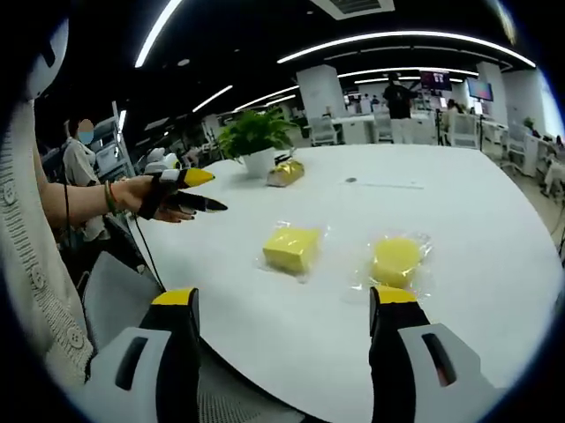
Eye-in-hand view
(1) To land on the potted plant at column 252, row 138, should the square yellow block at column 291, row 250 move up or down on screen?
1. up 2. down
Solution: 1. up
(2) Is the width of the square yellow block at column 291, row 250 larger than 2 in?
1. Yes 2. No
Solution: 1. Yes
(3) Considering the location of the potted plant at column 252, row 138, what displacement along the camera's left/right, up/down and forward/back would the gold-wrapped packet at column 287, row 172 need to reach it?
1. 5.7 in right, 6.0 in down and 1.2 in forward 2. 5.7 in left, 6.0 in up and 1.2 in forward 3. 5.7 in right, 6.0 in up and 1.2 in forward 4. 5.7 in left, 6.0 in down and 1.2 in forward
Solution: 2. 5.7 in left, 6.0 in up and 1.2 in forward
(4) Assuming the white strip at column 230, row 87 stays put, should the gold-wrapped packet be carried down or up in the picture to reach it?
1. up 2. down
Solution: 1. up
(5) Is the white strip at a smaller or larger distance from the camera than the square yellow block at column 291, row 250? Select closer or farther.
1. closer 2. farther
Solution: 2. farther
